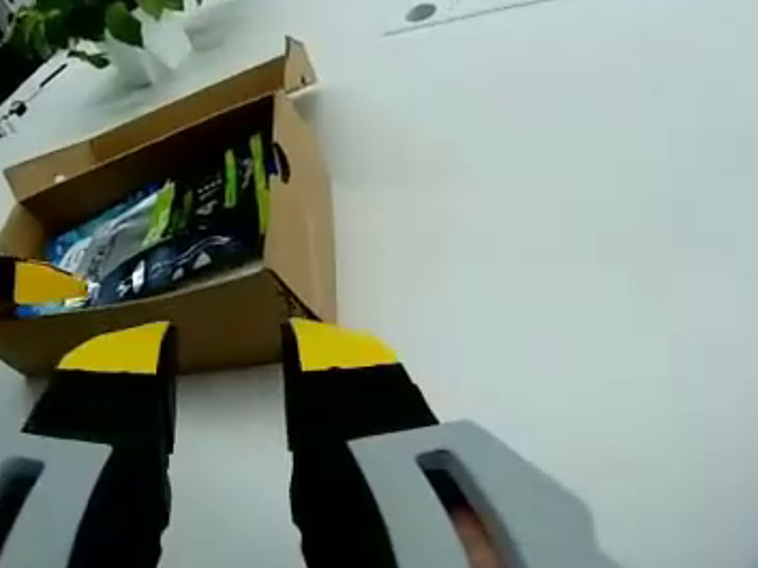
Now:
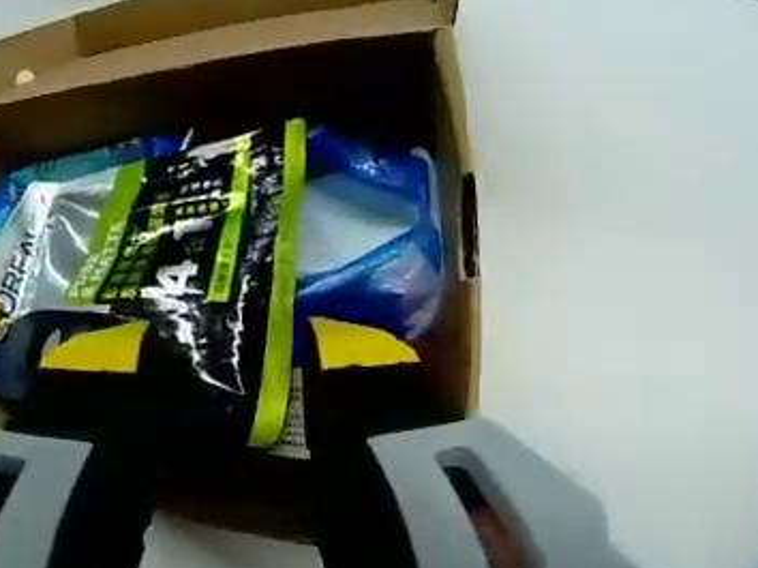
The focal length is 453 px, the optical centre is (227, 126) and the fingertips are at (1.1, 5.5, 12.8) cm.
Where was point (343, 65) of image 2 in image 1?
[234, 126]
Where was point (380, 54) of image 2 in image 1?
[249, 118]
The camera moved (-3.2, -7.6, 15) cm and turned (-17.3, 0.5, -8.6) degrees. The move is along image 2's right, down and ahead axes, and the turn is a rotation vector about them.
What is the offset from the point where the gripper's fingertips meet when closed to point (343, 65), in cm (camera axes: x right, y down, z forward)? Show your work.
Match in image 1: (234, 126)
Lens distortion: small
With the camera's turn undone = (234, 126) rotated by (17.3, -0.5, 8.6) degrees = (241, -14)
Disparity in x = 241 − 343 = -102 px
Pixels from centre = 241 − 227 = 14 px
Depth = (focal length × move right − pixels from centre × move ahead) / disparity = (453 × (-3.2) − 14 × 15) / (-102) = (-1449.6 − 210) / (-102) = -1659.6 / (-102) = 16.3 cm
Right of the camera ≈ 4.3 cm
Down from the camera ≈ -2.3 cm
Offset = (right, down, depth) − fingertips = (4.3, -2.3, 16.3) − (1.1, 5.5, 12.8) = (3.2, -7.8, 3.5) cm
Between the fingers? no
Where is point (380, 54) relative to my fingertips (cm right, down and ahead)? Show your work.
Match in image 1: (249, 118)
Lens distortion: small
With the camera's turn undone = (249, 118) rotated by (17.3, -0.5, 8.6) degrees = (258, -20)
Disparity in x = 258 − 380 = -122 px
Pixels from centre = 258 − 227 = 31 px
Depth = (focal length × move right − pixels from centre × move ahead) / disparity = (453 × (-3.2) − 31 × 15) / (-122) = (-1449.6 − 465) / (-122) = -1914.6 / (-122) = 15.7 cm
Right of the camera ≈ 5.6 cm
Down from the camera ≈ -2.6 cm
Offset = (right, down, depth) − fingertips = (5.6, -2.6, 15.7) − (1.1, 5.5, 12.8) = (4.5, -8.1, 2.9) cm
Between the fingers? no
